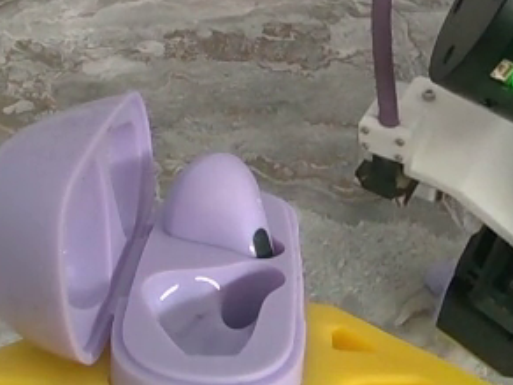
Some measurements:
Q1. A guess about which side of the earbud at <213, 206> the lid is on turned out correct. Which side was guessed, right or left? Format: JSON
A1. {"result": "left"}

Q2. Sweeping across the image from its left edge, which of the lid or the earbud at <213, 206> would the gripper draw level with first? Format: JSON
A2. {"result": "the lid"}

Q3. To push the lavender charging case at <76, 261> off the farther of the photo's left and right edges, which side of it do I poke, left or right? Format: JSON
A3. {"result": "left"}

